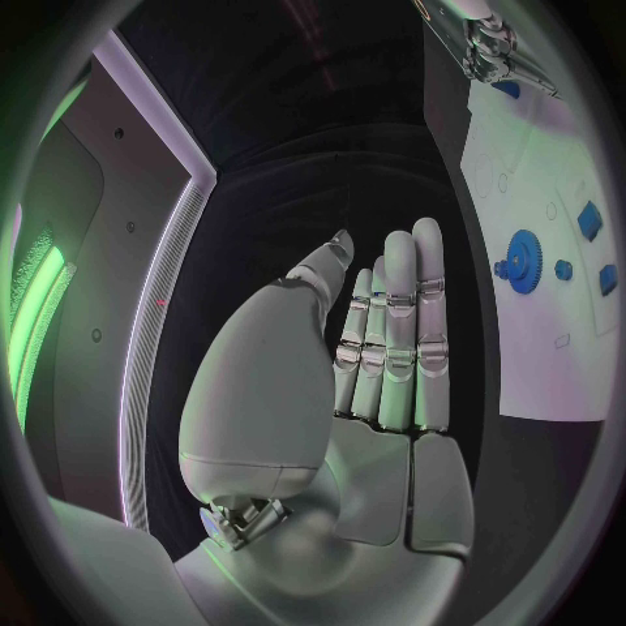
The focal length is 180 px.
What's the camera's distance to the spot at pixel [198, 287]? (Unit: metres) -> Around 1.005 m
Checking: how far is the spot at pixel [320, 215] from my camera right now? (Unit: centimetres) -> Around 74.8 cm
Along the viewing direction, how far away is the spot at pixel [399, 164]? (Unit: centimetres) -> Around 66.5 cm
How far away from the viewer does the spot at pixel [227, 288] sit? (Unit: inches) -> Around 34.3 in
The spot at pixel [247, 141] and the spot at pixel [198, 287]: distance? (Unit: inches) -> Around 42.4 in
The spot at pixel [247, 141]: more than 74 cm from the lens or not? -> Yes
